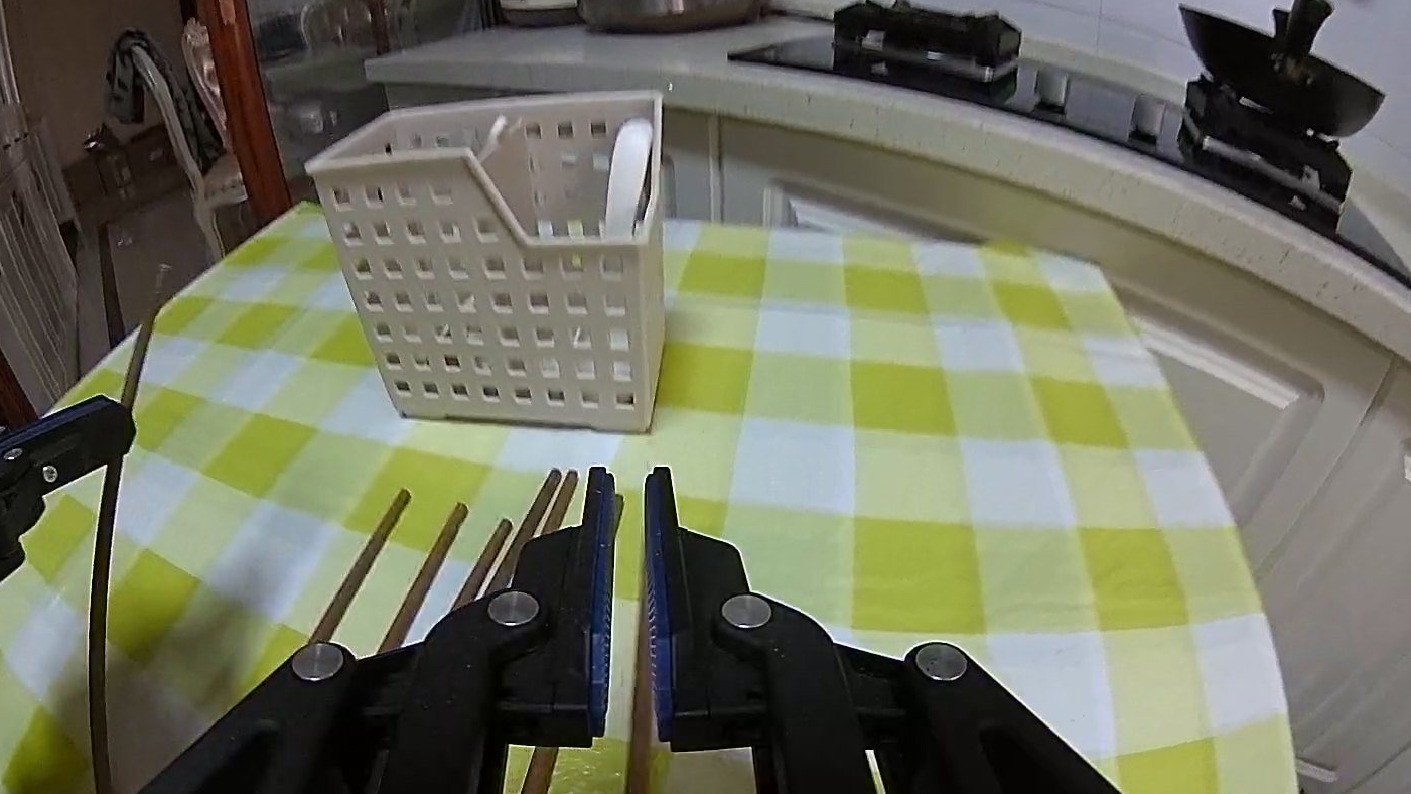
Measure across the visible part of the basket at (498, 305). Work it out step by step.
Actual span ~ 16.3 cm
Edges: (483, 101), (487, 419)
Apparent span = sqrt((487 - 483)**2 + (419 - 101)**2) = 318 px
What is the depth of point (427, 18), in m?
1.279
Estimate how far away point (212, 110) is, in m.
2.432
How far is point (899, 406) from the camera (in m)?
0.308
